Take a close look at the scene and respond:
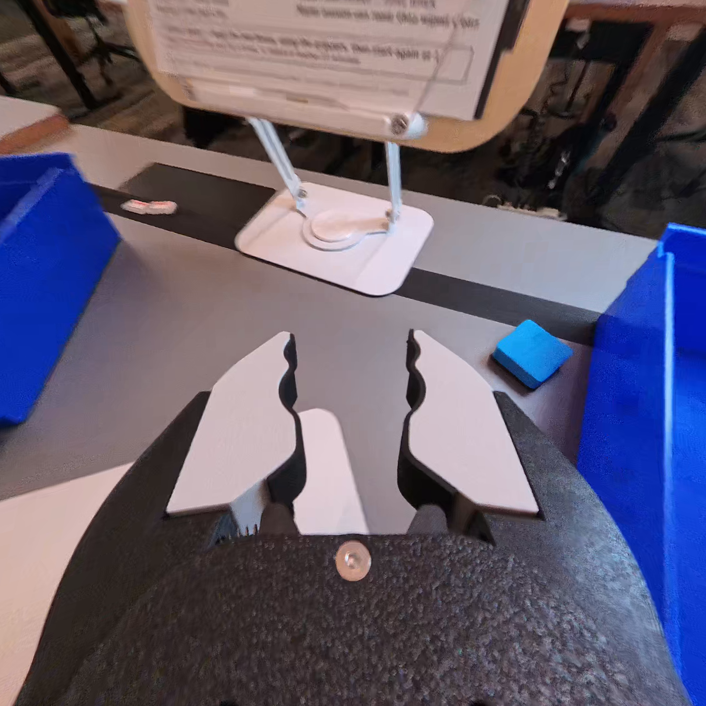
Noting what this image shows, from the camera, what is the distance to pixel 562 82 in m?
1.023

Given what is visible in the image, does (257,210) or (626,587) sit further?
(257,210)

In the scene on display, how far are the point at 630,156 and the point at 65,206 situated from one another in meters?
1.638

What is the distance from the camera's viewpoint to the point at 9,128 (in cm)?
53.9

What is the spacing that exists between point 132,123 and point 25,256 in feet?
9.585

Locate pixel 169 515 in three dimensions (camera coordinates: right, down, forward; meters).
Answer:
(-0.037, 0.033, 0.060)

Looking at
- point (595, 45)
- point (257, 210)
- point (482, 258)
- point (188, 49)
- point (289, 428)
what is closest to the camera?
point (289, 428)

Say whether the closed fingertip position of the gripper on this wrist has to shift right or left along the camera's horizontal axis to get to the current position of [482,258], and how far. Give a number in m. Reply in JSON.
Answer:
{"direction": "right", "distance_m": 0.157}

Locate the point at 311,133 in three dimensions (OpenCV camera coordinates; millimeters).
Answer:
(-289, -1530, 2066)

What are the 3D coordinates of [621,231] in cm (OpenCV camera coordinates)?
(128.9, -58.3, 142.2)

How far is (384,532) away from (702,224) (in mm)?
2176

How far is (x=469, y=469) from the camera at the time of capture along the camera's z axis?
0.225 feet

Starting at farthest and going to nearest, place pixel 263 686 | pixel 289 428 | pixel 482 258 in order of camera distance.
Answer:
1. pixel 482 258
2. pixel 289 428
3. pixel 263 686

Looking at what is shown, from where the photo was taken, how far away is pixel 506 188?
163.0cm

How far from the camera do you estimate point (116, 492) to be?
0.064 meters

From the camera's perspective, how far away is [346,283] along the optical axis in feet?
1.119

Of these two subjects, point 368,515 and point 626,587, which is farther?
point 368,515

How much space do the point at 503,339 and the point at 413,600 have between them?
0.879ft

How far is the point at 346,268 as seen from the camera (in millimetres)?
354

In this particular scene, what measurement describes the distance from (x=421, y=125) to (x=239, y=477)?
0.251 metres

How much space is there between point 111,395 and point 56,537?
116mm

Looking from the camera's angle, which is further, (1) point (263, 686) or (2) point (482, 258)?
(2) point (482, 258)

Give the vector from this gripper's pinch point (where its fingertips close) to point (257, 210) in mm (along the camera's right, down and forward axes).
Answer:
(-137, -198, 284)

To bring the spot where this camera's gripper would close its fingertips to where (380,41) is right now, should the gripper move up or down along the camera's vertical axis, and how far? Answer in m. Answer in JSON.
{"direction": "up", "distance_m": 0.200}

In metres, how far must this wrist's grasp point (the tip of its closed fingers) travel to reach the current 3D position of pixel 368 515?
0.153

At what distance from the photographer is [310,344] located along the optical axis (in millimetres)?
305

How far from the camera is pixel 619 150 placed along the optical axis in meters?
1.187
